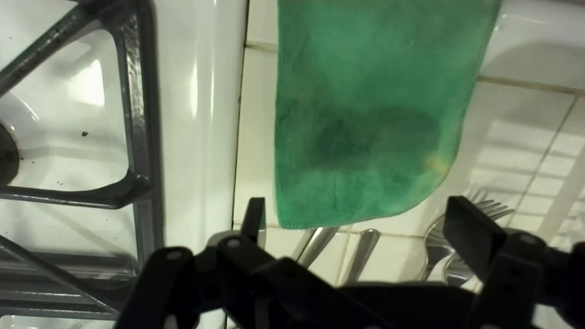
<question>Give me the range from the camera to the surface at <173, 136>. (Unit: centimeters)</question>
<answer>19.3 cm</answer>
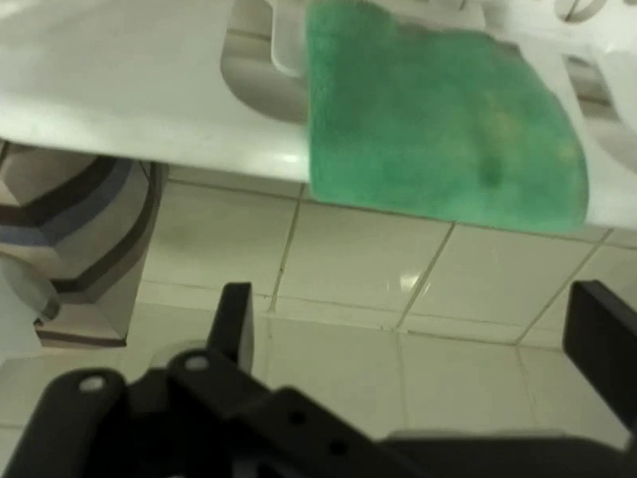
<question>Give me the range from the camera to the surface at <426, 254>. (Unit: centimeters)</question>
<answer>43.1 cm</answer>
